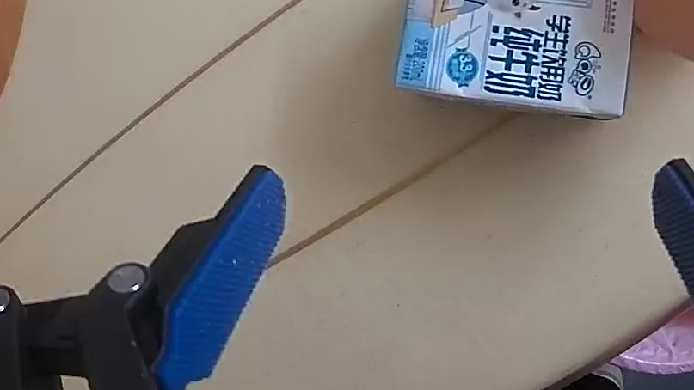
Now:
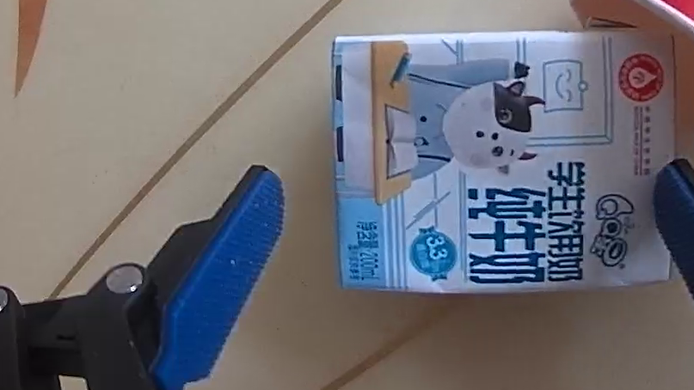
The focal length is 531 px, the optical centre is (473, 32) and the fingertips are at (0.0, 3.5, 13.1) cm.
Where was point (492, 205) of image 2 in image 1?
[506, 38]
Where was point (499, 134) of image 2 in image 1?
out of view
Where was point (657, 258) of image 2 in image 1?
[615, 96]
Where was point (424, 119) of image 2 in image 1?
out of view
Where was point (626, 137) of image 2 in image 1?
[600, 5]
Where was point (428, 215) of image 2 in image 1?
[464, 39]
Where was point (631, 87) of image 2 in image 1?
out of view
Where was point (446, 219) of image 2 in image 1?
[475, 44]
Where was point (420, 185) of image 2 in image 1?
[462, 18]
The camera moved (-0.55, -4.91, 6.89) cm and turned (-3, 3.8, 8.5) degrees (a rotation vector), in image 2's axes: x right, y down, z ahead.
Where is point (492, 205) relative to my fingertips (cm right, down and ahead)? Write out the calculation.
Match in image 1: (506, 38)
Lens distortion: small
Without the rotation = (506, 38) rotated by (3, -3.8, -8.5) degrees = (469, 8)
Disparity in y = 8 − 205 = -197 px
Pixels from centre = 8 − 32 = -24 px
Depth = (focal length × move down − pixels from centre × move ahead) ÷ disparity = (531 × (-4.91) − (-24) × 6.89) ÷ (-197) = (-2607.21 − (-165.36)) ÷ (-197) = -2441.85 ÷ (-197) = 12.4 cm
Right of the camera ≈ 0.5 cm
Down from the camera ≈ 4.2 cm
Offset = (right, down, depth) − fingertips = (0.5, 4.2, 12.4) − (0.0, 3.5, 13.1) = (0.5, 0.7, -0.7) cm
Would the fingertips close on that exact spot? yes
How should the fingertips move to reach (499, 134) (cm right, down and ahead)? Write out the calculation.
Match in image 1: out of view, so can't triangulate
Depth ≈ 12.0 cm
Right of the camera = (x − centre x) × depth ÷ focal length = (499 − 473) × 12.0 ÷ 531 = 0.6 cm
Down from the camera = (y − centre y) × depth ÷ focal length = (134 − 32) × 12.0 ÷ 531 = 2.3 cm
Offset = (right, down, depth) − fingertips = (0.6, 2.3, 12.0) − (0.0, 3.5, 13.1) = (0.6, -1.2, -1.1) cm
Would the fingertips close on that exact spot? maybe
